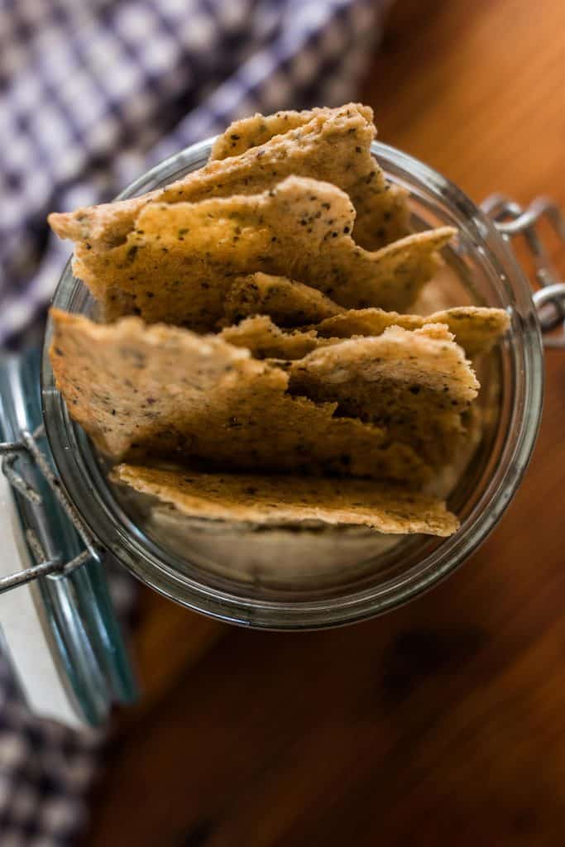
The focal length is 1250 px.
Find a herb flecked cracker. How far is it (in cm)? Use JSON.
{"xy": [248, 243], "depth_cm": 24.3}
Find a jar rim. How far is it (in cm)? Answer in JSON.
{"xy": [366, 599], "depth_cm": 26.9}
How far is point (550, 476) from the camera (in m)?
0.330
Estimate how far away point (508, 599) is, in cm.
33.0
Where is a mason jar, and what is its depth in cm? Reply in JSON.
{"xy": [313, 551], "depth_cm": 28.6}
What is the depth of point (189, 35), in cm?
35.1
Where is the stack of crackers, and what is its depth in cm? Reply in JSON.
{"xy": [273, 334], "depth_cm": 23.7}
